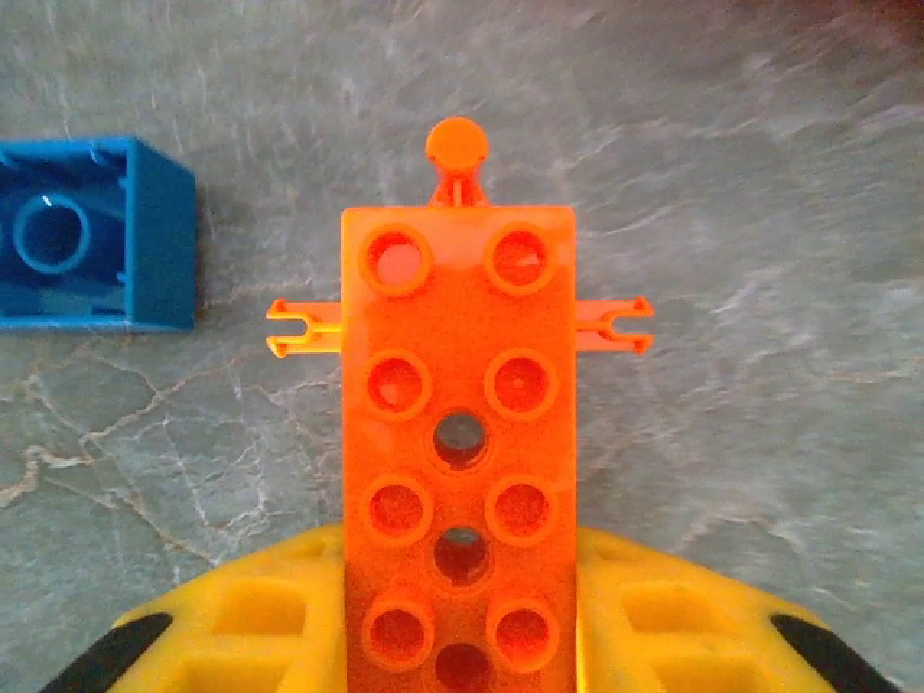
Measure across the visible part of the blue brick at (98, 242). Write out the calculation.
Actual size ≈ 3.2 cm
Edge pixels: (98, 137), (98, 328)
Size in the image = 328 - 137 = 191 px
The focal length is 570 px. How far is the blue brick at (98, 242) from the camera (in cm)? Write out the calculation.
Distance from the camera = focal length × actual size / size in the image = 570 × 3.2 / 191 = 9.5 cm
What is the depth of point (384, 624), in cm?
6.4
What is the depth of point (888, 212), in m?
0.108
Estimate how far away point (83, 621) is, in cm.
11.5
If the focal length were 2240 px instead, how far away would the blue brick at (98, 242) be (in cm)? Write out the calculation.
Distance from the camera = focal length × actual size / size in the image = 2240 × 3.2 / 191 = 37.5 cm
